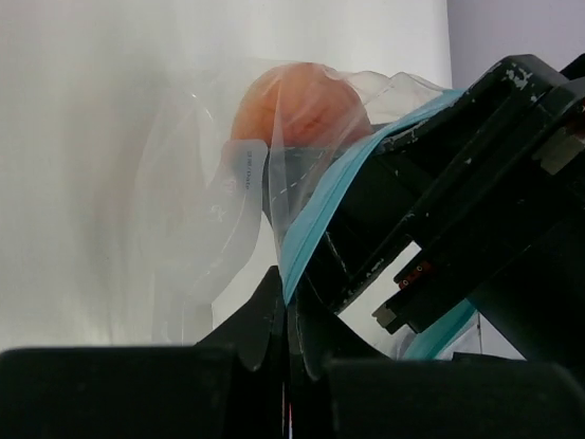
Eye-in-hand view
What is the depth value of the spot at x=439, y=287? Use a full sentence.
In this image, the depth of the spot at x=439, y=287 is roughly 0.132 meters.

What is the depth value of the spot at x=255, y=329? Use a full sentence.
In this image, the depth of the spot at x=255, y=329 is roughly 0.088 meters.

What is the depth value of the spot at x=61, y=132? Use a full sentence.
In this image, the depth of the spot at x=61, y=132 is roughly 0.215 meters.

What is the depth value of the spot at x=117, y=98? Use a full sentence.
In this image, the depth of the spot at x=117, y=98 is roughly 0.239 meters.

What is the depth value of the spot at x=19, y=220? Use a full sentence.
In this image, the depth of the spot at x=19, y=220 is roughly 0.199 meters.

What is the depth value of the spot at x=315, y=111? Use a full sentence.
In this image, the depth of the spot at x=315, y=111 is roughly 0.171 meters.

